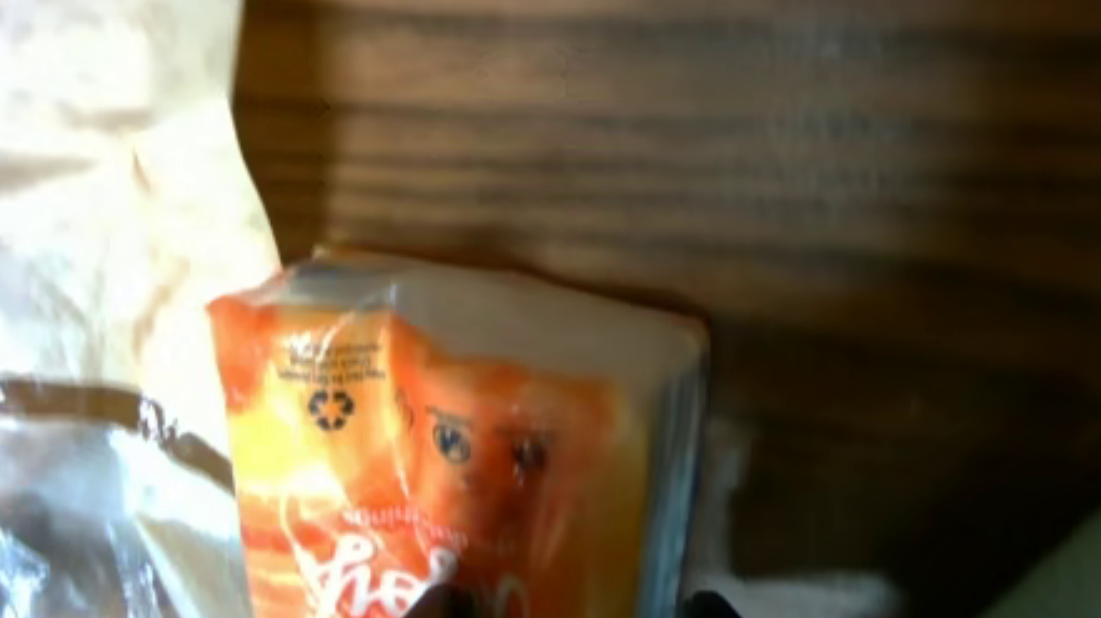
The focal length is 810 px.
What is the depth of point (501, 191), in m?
0.095
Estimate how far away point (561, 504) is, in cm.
8.0
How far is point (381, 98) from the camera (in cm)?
9.7
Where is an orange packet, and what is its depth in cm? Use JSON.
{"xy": [466, 406], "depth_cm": 8.0}
